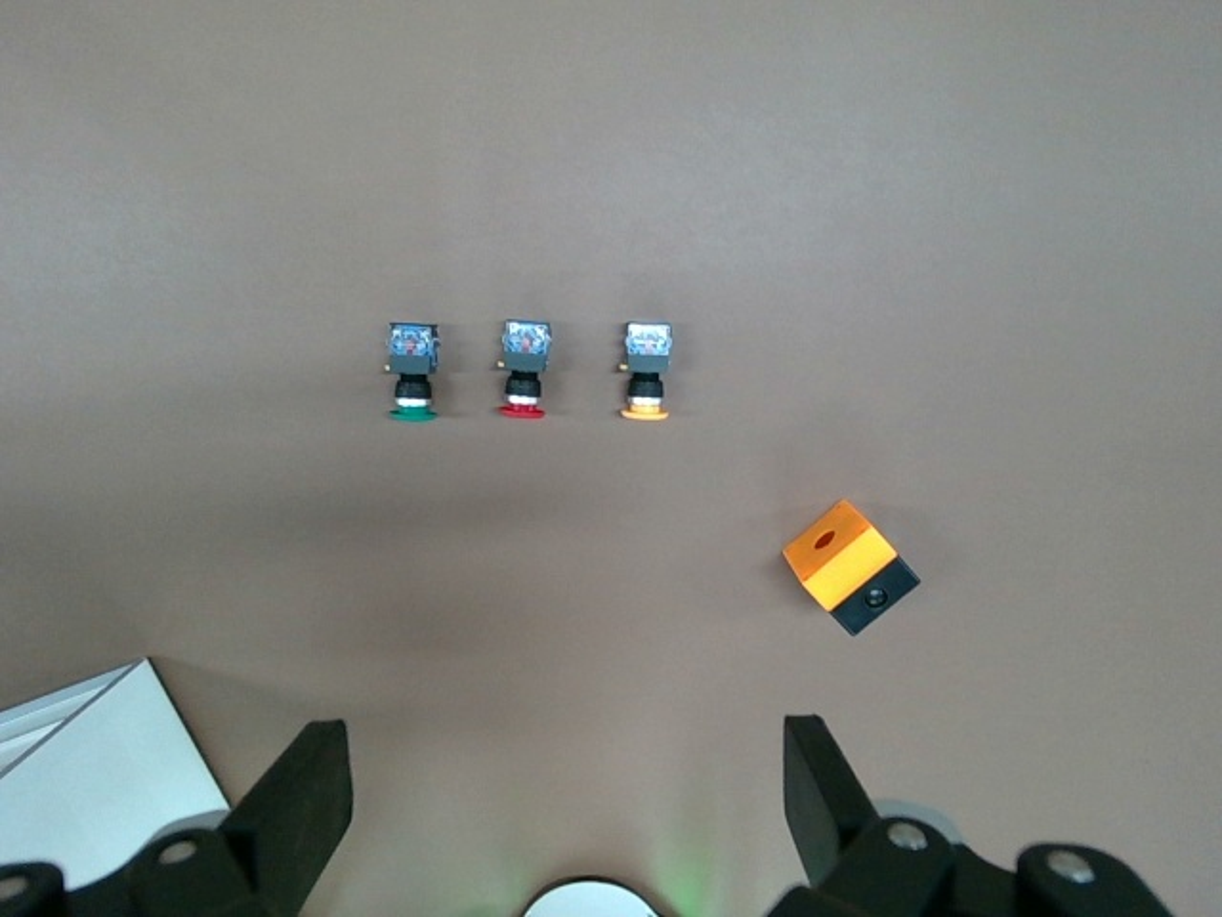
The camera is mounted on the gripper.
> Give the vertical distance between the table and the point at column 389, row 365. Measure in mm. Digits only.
24
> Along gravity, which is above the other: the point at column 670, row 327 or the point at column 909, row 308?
point at column 670, row 327
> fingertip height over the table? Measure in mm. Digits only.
469
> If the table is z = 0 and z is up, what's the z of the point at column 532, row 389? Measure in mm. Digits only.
22
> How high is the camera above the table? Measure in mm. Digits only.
613
